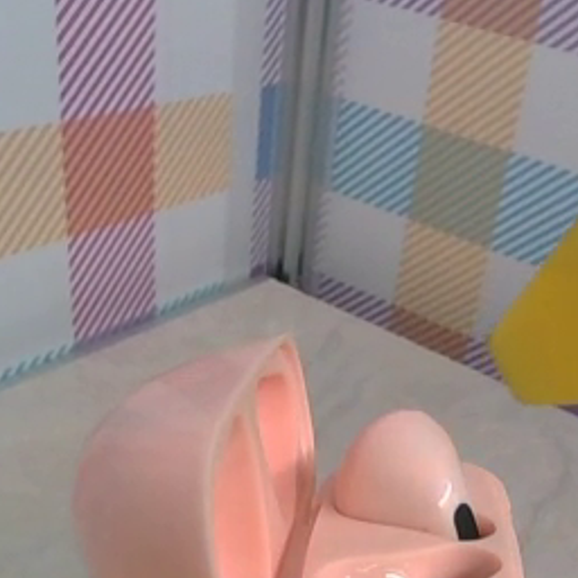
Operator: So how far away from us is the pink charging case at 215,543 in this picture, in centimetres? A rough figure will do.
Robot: approximately 7 cm
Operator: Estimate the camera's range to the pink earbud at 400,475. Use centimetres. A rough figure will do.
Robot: approximately 9 cm
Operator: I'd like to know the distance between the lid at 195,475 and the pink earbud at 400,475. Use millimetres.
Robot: approximately 23 mm
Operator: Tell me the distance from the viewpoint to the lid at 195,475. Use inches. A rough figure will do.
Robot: approximately 3 in
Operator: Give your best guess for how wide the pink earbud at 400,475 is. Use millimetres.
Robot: approximately 12 mm
